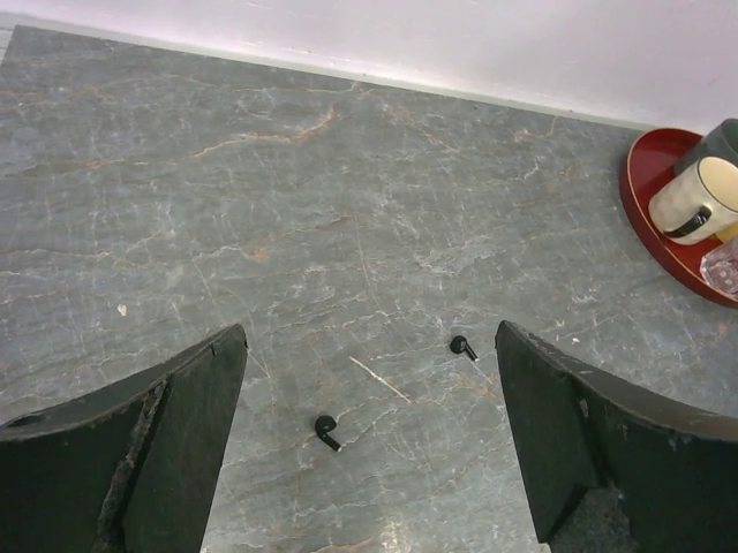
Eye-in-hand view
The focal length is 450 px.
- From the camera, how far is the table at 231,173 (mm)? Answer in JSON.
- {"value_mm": 470}
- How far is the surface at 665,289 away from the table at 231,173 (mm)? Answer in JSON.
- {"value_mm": 543}
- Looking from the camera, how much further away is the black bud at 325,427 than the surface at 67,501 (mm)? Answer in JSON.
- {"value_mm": 315}
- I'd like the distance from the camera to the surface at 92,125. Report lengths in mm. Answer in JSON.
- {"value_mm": 451}
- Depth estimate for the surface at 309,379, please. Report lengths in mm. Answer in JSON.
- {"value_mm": 399}
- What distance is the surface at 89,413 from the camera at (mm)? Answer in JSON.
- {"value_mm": 78}
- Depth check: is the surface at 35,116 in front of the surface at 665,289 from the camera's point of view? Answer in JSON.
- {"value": true}
